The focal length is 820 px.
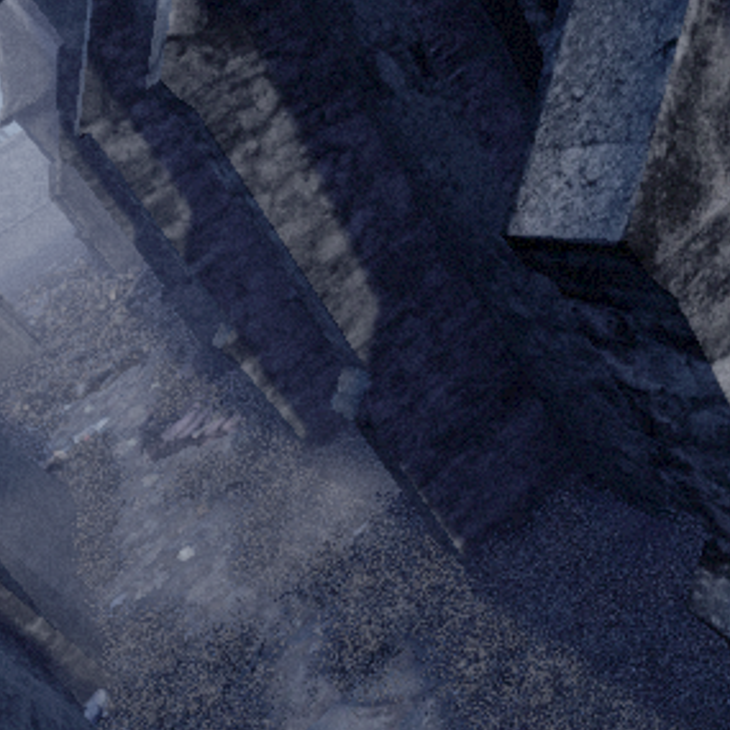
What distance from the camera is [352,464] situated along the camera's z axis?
34.1 feet

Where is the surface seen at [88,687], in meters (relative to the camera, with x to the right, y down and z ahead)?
(-3.06, 3.71, 9.76)

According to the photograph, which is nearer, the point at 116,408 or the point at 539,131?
the point at 539,131

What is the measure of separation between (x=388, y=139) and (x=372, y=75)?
587 millimetres

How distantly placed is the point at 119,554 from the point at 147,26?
758cm

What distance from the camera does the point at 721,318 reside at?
7.99 feet

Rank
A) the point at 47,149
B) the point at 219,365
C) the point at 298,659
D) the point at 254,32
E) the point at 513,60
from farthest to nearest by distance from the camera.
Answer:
the point at 47,149 → the point at 219,365 → the point at 298,659 → the point at 254,32 → the point at 513,60

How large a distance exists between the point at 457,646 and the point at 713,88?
5.39 m

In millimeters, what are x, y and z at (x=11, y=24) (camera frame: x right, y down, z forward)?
(-12947, -12764, 34203)

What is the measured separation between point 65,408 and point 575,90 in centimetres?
2210

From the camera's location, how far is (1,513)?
12.1m

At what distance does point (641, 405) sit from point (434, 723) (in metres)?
4.46

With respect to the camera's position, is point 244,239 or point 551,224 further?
point 244,239

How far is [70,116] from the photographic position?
558 inches

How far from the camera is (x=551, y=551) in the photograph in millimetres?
7179

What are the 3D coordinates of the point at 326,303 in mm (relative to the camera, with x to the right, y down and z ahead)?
(-245, -458, 6494)

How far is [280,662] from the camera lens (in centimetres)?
842

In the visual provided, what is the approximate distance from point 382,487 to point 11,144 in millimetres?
85692

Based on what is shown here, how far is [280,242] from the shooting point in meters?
6.37

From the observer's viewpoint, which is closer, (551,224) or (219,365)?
(551,224)

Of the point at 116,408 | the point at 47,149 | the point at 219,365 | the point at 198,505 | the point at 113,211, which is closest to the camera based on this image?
the point at 198,505

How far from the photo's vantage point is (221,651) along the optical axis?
888 centimetres

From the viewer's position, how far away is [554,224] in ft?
8.43
